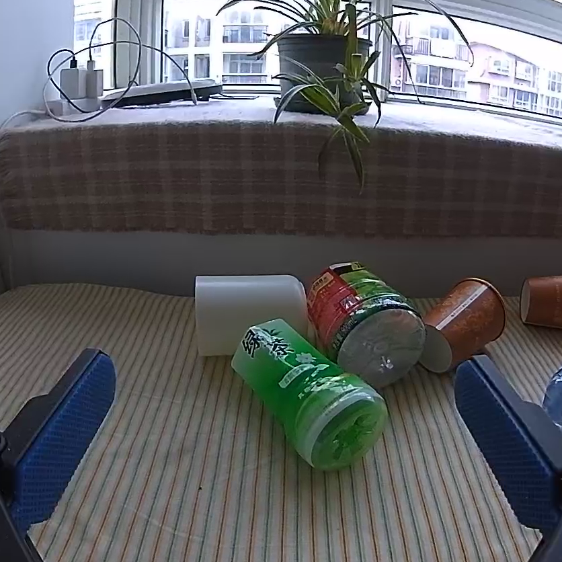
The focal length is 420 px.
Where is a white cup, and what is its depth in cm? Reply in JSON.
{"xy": [248, 310], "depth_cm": 33.7}
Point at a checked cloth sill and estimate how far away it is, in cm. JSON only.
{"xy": [306, 181], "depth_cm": 46.5}
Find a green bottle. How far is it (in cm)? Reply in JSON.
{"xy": [310, 396], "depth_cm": 24.3}
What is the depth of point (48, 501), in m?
0.065
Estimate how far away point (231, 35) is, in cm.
108.9
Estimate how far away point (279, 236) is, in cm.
49.0
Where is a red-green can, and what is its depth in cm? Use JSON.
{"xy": [364, 325], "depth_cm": 30.0}
